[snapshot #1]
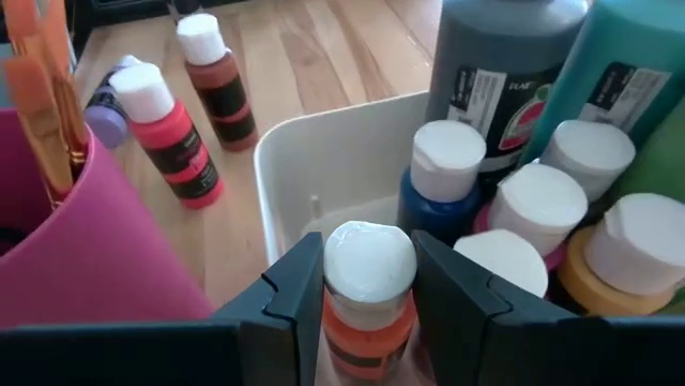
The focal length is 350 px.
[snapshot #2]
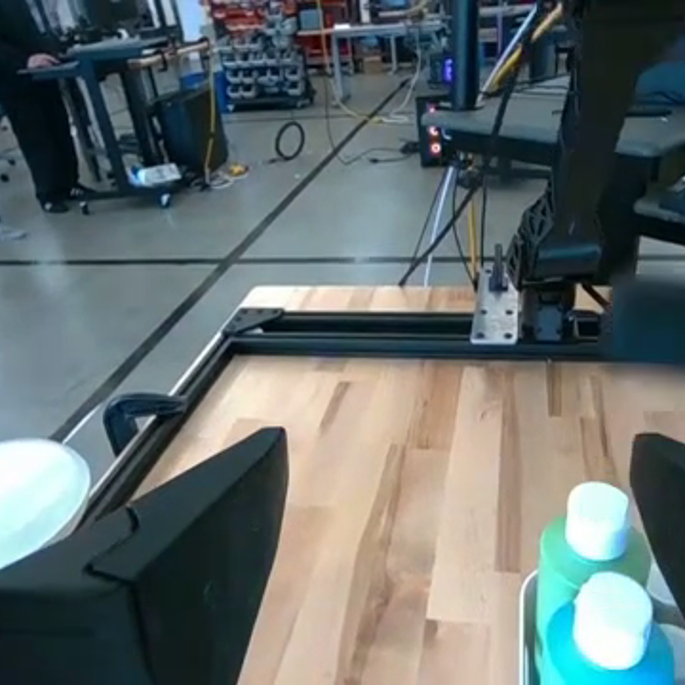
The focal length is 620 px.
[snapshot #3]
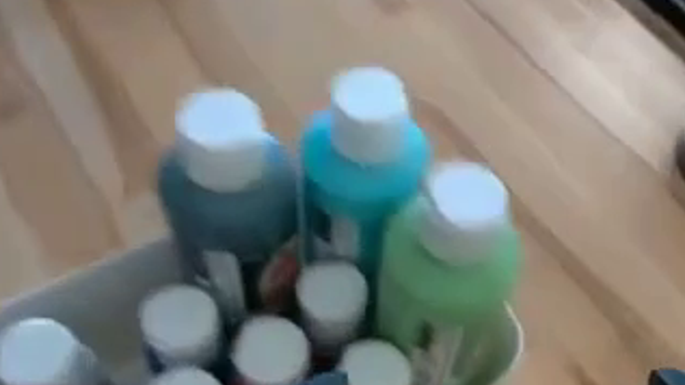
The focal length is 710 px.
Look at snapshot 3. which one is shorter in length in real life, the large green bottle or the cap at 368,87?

The cap

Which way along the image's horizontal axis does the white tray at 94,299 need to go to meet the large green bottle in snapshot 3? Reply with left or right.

Right

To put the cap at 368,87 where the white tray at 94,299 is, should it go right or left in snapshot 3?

Left

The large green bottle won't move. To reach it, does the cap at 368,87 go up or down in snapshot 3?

Down

